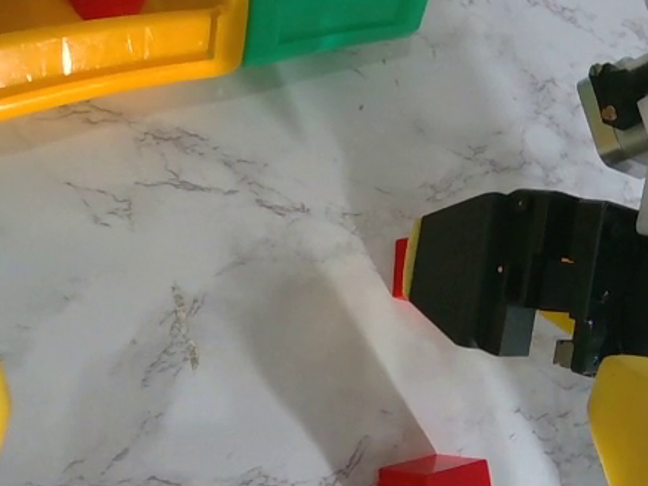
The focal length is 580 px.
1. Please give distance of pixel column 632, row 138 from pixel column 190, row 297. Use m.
Around 0.185 m.
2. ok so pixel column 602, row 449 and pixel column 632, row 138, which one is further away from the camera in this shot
It would be pixel column 632, row 138.
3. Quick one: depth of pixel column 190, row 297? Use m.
That's 0.242 m.
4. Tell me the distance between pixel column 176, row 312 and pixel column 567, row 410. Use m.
About 0.248 m, straight-line.
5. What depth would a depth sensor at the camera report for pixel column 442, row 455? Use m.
Around 0.292 m.
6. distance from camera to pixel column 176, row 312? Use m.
About 0.237 m.
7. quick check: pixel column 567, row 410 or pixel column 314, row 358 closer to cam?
Pixel column 314, row 358, I think.
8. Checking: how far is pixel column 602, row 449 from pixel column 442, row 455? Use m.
The distance is about 0.204 m.
